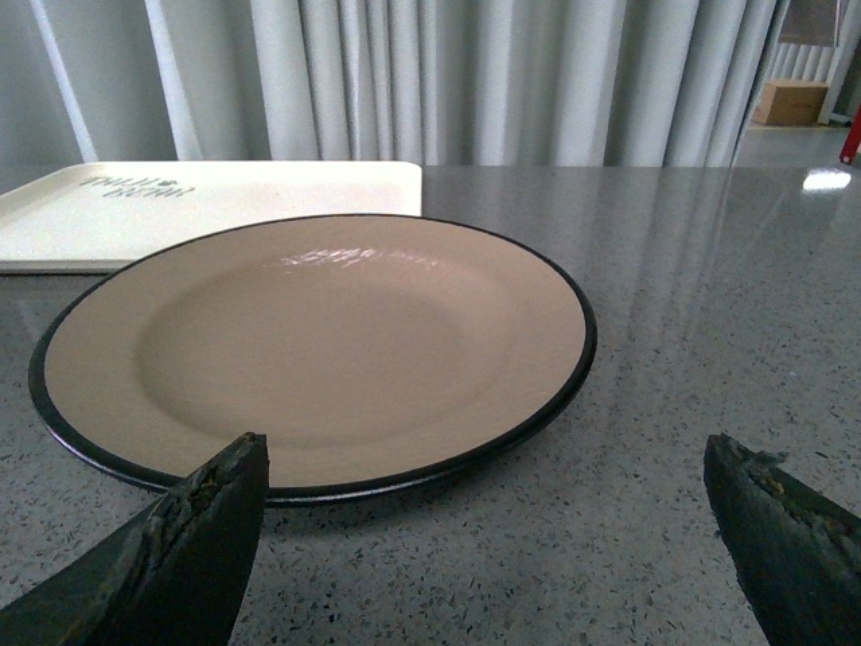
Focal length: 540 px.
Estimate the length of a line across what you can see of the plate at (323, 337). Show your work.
Physical size ~ 20.6 cm
Opposite edges: (31, 391), (596, 328)
Apparent size = sqrt((596 - 31)**2 + (391 - 328)**2) = 569 px
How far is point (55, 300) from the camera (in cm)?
34.4
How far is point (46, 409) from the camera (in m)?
0.170
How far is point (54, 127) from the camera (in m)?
0.660
